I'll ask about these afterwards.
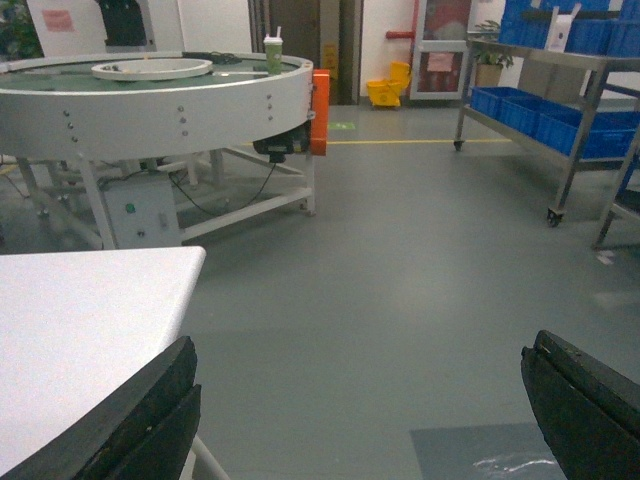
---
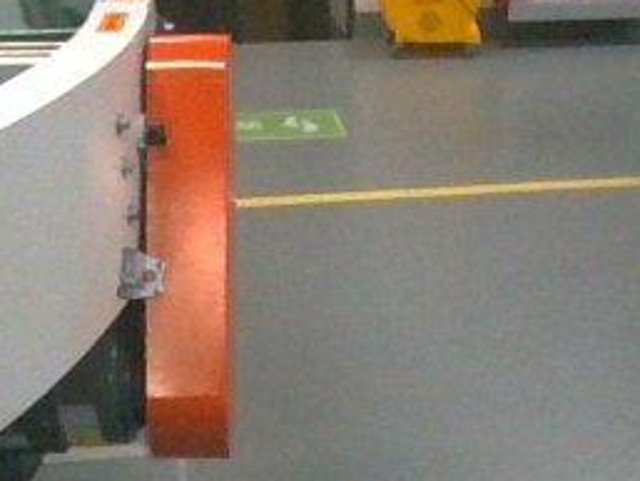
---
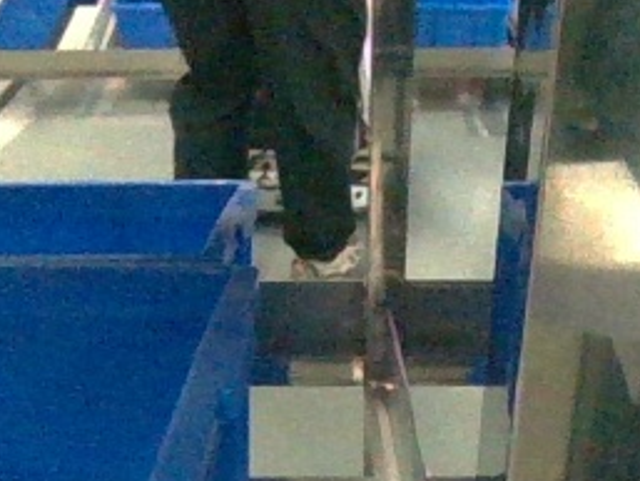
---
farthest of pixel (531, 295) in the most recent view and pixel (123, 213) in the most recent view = pixel (123, 213) in the most recent view
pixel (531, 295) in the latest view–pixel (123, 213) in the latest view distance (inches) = 31
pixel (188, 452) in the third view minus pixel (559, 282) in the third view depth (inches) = 6
